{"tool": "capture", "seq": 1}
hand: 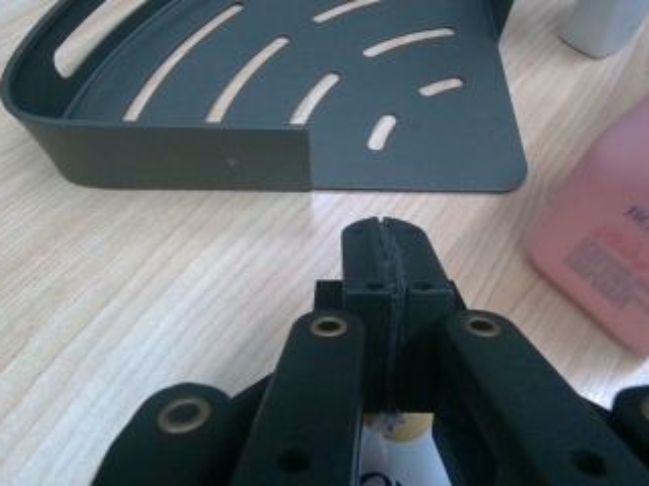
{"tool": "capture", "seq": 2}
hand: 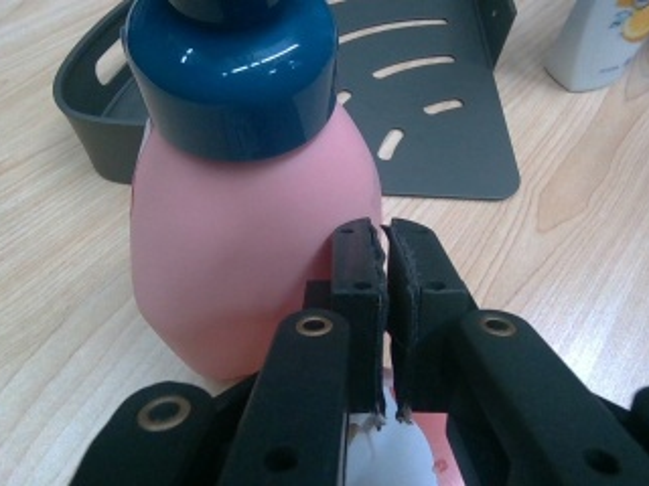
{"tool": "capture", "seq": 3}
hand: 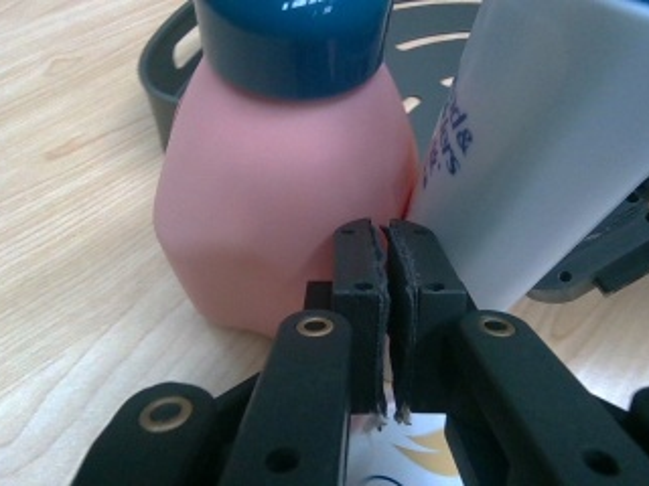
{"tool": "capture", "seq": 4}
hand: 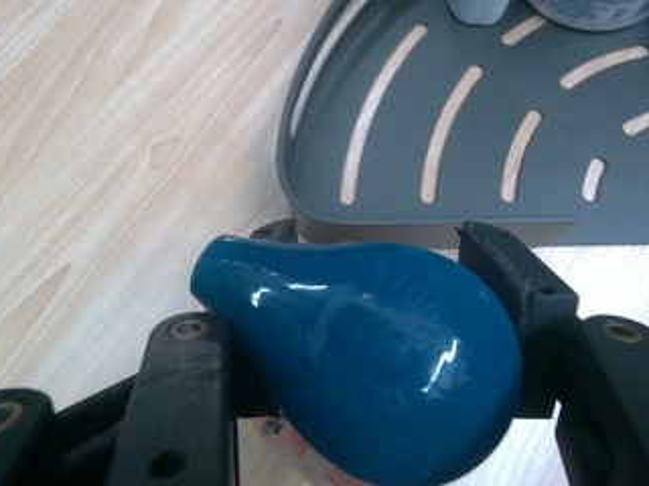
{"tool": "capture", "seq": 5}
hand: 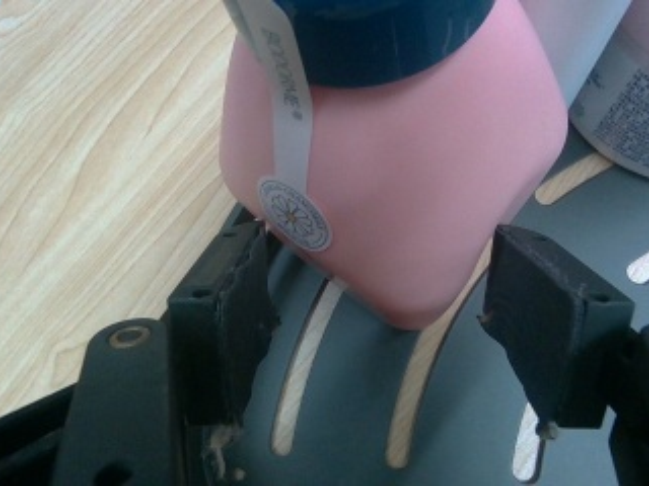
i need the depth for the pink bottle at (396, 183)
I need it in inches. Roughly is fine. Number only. 4
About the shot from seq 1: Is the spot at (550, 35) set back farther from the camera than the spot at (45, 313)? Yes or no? Yes.
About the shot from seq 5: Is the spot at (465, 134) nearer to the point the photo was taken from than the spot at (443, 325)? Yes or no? Yes.
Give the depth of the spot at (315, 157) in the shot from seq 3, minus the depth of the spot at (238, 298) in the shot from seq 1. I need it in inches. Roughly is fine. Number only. -3
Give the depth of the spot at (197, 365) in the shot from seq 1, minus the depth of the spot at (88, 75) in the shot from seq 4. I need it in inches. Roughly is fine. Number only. -3
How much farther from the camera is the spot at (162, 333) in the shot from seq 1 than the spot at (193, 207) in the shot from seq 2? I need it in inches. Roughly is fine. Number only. 3
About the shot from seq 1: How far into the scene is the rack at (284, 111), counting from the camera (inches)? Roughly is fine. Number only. 9
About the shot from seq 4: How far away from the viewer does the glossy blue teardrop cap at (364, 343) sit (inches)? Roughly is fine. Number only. 3
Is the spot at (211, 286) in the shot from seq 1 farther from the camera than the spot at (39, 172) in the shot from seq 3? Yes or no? No.
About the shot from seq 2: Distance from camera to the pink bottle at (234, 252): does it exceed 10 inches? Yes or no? No.
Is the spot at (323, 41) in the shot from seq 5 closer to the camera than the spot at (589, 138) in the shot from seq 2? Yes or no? Yes.
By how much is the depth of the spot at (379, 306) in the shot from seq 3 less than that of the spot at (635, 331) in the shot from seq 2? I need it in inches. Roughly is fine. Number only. 4
